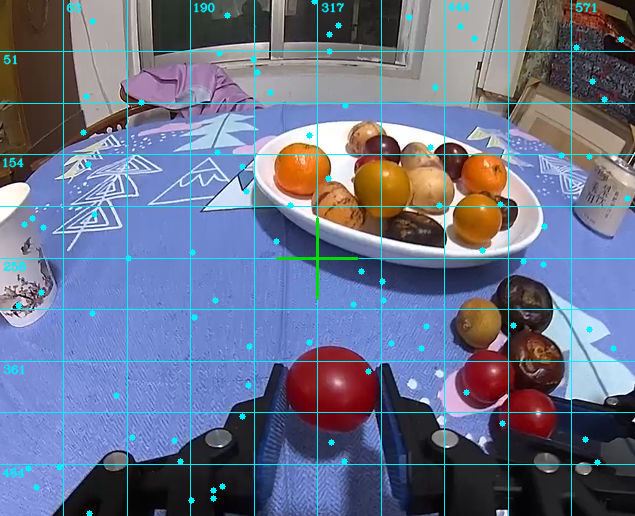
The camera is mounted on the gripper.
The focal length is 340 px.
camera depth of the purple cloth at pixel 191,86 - 88.7 cm.
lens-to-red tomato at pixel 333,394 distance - 10.0 cm.
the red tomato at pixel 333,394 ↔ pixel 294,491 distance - 6.0 cm.
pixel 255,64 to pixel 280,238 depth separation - 91.6 cm.
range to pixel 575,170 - 42.1 cm.
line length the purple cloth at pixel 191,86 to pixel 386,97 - 79.9 cm.
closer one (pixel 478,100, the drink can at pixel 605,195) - The drink can at pixel 605,195.
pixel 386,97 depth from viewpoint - 131.0 cm.
